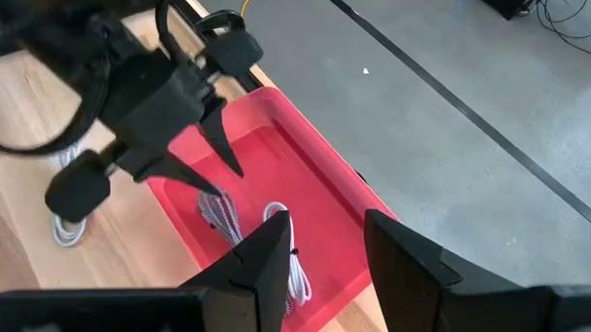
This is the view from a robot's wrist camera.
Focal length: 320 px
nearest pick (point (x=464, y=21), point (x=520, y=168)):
Point (x=520, y=168).
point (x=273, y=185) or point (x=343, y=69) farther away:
Point (x=343, y=69).
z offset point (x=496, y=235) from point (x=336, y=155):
0.96m.
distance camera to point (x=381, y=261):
0.09m.
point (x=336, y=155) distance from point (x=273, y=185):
0.09m.
